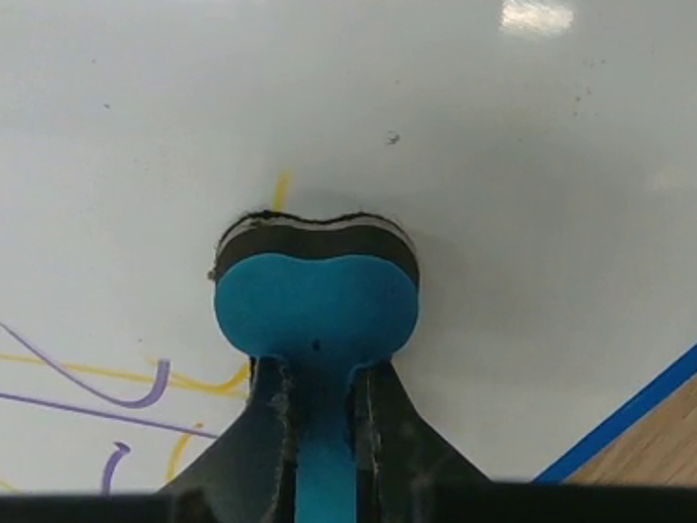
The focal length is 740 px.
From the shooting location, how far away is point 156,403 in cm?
17.2

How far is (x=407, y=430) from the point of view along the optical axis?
10.1cm

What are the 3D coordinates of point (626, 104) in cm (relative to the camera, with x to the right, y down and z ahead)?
(4.9, -2.8, 13.0)

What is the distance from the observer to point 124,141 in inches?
5.55

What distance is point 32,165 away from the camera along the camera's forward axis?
14.3cm

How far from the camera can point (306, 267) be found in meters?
0.13

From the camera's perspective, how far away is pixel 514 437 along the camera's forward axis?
17.1 cm

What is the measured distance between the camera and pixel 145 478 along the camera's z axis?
0.18 m

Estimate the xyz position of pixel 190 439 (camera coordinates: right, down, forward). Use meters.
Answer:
(-0.038, 0.043, 0.176)

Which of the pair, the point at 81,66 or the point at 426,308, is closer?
the point at 81,66

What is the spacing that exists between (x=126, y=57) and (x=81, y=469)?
10.6cm

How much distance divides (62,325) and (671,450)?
149 millimetres

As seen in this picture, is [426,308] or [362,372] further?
[426,308]

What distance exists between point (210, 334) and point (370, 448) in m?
0.07

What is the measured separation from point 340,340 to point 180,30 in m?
0.06

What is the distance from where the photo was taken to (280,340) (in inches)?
5.19

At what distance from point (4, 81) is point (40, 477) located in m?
0.10

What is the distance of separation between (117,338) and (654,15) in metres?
0.12

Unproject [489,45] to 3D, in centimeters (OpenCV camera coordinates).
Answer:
(2.5, -3.9, 13.3)

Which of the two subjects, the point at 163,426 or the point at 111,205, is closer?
the point at 111,205

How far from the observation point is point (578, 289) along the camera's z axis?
15.3 centimetres
